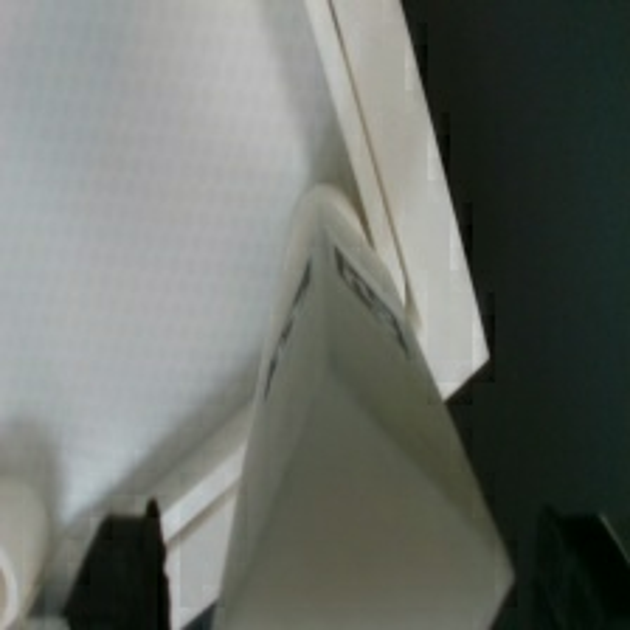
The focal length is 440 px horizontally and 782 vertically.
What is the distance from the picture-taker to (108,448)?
205 millimetres

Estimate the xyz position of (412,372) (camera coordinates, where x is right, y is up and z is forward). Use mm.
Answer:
(19, -7, 90)

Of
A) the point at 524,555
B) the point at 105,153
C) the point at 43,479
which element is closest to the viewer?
the point at 105,153

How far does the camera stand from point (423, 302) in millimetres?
173

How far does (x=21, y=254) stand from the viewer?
189 mm

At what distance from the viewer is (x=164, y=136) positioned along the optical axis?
0.185 m

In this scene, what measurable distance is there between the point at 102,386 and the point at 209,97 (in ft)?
0.289

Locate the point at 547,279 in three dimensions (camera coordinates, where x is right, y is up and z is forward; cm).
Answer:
(10.3, 0.8, 20.3)

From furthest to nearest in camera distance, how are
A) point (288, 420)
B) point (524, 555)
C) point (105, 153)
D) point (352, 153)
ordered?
point (524, 555) → point (105, 153) → point (352, 153) → point (288, 420)

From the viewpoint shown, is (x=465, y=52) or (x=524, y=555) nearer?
(x=465, y=52)

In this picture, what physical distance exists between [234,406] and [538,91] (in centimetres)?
15.4

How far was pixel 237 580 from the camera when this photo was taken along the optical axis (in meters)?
0.061

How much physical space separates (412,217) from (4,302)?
17.4cm

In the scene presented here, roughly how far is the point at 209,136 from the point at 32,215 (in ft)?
0.252

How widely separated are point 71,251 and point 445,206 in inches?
6.10

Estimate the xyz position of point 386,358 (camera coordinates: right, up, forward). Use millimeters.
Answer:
(12, -5, 81)

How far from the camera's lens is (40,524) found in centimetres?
20.1

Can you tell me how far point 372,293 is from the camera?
0.371ft

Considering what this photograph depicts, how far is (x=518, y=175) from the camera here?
19.4 centimetres

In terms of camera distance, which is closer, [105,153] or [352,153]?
[352,153]

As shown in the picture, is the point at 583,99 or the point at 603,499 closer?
the point at 583,99

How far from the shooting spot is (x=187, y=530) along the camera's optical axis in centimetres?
18.8

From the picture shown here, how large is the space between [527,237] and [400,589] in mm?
166
